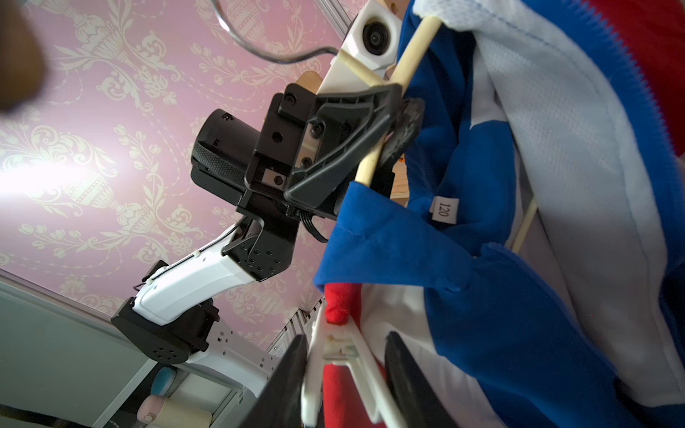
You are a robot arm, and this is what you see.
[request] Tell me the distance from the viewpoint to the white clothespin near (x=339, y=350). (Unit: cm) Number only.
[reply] 9.1
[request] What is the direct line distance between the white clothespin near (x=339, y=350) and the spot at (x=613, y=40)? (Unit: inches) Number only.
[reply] 5.5
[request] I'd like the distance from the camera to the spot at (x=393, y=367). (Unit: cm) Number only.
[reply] 7.8
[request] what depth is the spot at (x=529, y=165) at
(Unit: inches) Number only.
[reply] 5.2
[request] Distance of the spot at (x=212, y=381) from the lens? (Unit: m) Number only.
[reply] 0.831
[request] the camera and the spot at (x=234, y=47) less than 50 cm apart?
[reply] No
